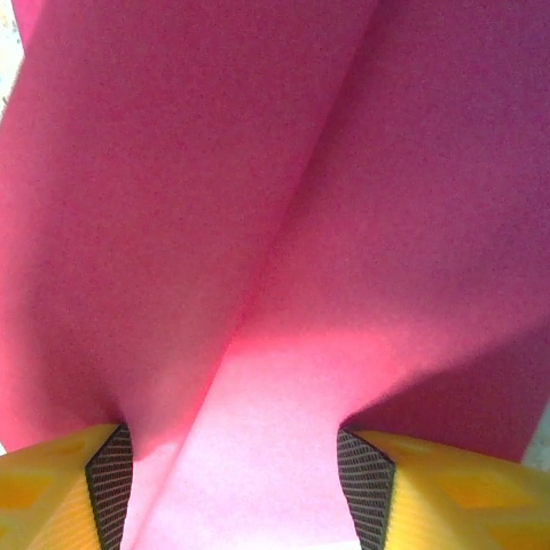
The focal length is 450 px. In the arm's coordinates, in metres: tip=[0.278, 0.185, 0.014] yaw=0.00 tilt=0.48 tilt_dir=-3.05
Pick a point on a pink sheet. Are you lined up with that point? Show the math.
Pink sheet: pixel (234, 251)
Spot straight below the gripper: (248, 435)
Offset right in the image ≈ -0.001 m
Offset up in the image ≈ 0.044 m
Image right, in the arm's axes = (cos(yaw), sin(yaw)) = (cos(0.00), sin(0.00)) = (1.000, 0.000)
Image up, in the arm's axes = (-sin(yaw), cos(yaw)) = (0.000, 1.000)
Move = offset right × image right + offset up × image up = -0.001 × (1.000, 0.000) + 0.044 × (0.000, 1.000) = (-0.001, 0.044) m
Target = tip + move = (0.278, 0.185) + (-0.001, 0.044) = (0.277, 0.229) m
Length of the move = √((-0.001)² + 0.044²) = 0.044 m
Lined up (within 0.02 m)? 0.044 ≥ 0.02, so no
